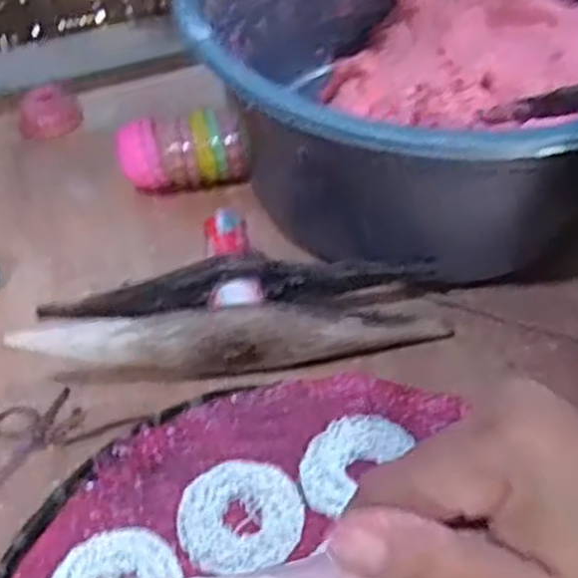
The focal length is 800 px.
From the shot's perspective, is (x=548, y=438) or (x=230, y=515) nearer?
(x=548, y=438)

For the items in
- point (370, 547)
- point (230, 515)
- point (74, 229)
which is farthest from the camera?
point (74, 229)

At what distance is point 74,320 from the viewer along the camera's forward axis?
1.916ft

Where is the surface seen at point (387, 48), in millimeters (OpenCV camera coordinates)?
(92, -220, 787)

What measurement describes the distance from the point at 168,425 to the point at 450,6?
0.489 metres

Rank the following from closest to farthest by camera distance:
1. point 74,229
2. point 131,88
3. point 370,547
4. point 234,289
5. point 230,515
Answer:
point 370,547, point 230,515, point 234,289, point 74,229, point 131,88

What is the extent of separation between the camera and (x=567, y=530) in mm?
196

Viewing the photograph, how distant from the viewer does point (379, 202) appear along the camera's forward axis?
0.648 m

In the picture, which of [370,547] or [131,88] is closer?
[370,547]

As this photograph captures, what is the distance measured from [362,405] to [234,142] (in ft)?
1.004

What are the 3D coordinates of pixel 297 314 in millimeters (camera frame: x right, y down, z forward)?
(6, 20, 578)

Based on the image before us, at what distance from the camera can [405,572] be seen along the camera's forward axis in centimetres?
19.5

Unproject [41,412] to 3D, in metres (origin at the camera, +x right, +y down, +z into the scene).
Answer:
(-0.181, 0.091, 0.586)

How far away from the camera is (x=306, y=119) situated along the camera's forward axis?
0.555 metres

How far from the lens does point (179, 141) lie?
739 mm

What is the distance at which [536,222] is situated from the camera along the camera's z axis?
664mm

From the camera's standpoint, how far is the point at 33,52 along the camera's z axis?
3.359 feet

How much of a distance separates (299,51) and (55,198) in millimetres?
290

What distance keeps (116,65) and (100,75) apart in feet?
0.093

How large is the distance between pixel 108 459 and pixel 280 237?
0.880 ft

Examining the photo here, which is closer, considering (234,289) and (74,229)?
(234,289)

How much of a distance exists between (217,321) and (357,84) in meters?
0.316

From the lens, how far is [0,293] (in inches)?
26.47
